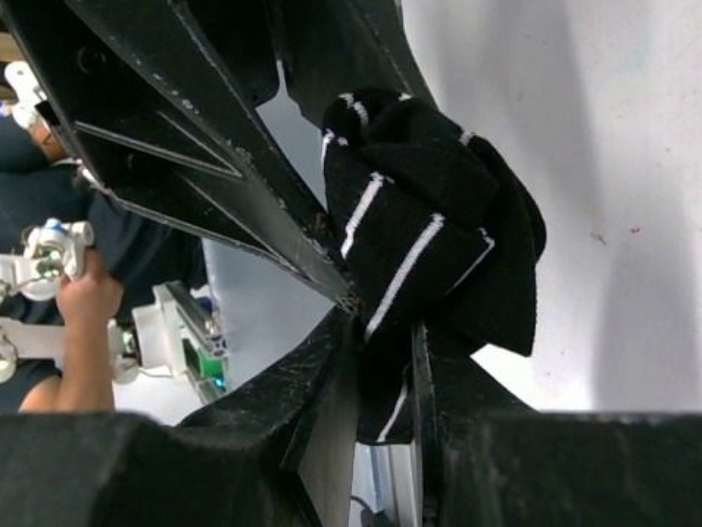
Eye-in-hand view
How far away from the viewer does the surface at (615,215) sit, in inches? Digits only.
6.7
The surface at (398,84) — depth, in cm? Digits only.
12.9
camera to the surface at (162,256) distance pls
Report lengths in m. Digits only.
1.248
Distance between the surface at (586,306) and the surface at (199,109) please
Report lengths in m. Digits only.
0.139
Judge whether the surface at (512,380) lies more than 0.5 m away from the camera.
No.
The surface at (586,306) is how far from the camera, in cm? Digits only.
18.9
